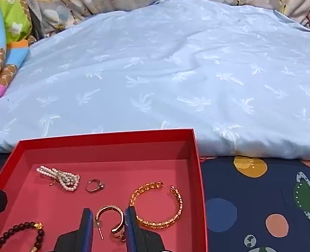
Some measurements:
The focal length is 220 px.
> Depth-wise, which is further back, the point at column 240, row 247 or the point at column 246, row 14? Answer in a sentence.
Between the point at column 240, row 247 and the point at column 246, row 14, the more distant from the lens is the point at column 246, row 14.
> Which object, the point at column 299, row 134 or the point at column 187, row 89, has more distance to the camera? Answer in a sentence.
Of the point at column 299, row 134 and the point at column 187, row 89, the one with the larger depth is the point at column 187, row 89.
> How far from the camera would you say the point at column 105, row 147 is in inches? Answer in a sentence.
Looking through the camera, the point at column 105, row 147 is about 10.8 inches away.
> The point at column 216, row 83 or the point at column 54, row 123, farther from camera? Answer in a sentence.
Between the point at column 216, row 83 and the point at column 54, row 123, the object deeper in the scene is the point at column 216, row 83.
> What is the distance between the point at column 240, row 247 and the point at column 105, row 147, measured point to point in inches? Answer in a sentence.
The 3D distance between the point at column 240, row 247 and the point at column 105, row 147 comes to 7.8 inches.
> The point at column 54, row 123 is how far from the point at column 187, row 89 in inches? Answer in a sentence.
A straight line from the point at column 187, row 89 to the point at column 54, row 123 would be 8.5 inches long.
> Calculate the distance from the point at column 216, row 83 to the point at column 299, row 134. Use inches. Answer in a sentence.
distance from the point at column 216, row 83 to the point at column 299, row 134 is roughly 6.5 inches
